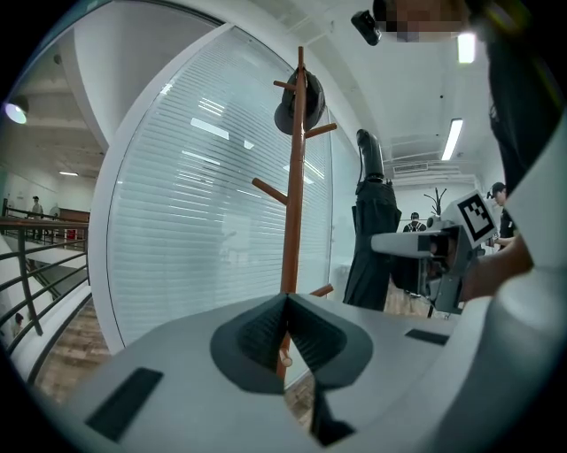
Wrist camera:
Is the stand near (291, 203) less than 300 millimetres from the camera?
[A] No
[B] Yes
B

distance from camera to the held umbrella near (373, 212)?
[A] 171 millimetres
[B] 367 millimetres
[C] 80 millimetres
A

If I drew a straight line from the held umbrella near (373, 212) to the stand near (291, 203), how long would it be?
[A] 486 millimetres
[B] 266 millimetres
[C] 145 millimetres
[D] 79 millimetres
C

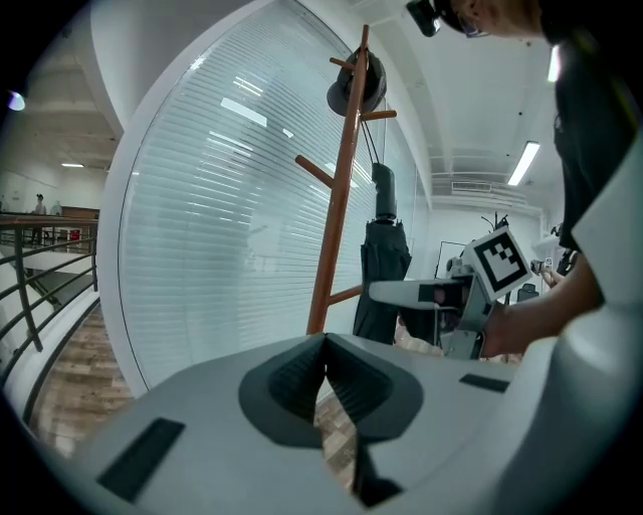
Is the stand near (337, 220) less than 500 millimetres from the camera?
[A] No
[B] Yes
B

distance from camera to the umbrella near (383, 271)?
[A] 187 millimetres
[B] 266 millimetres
A

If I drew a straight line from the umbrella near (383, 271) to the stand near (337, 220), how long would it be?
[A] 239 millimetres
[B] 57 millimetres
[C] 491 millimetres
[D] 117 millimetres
D

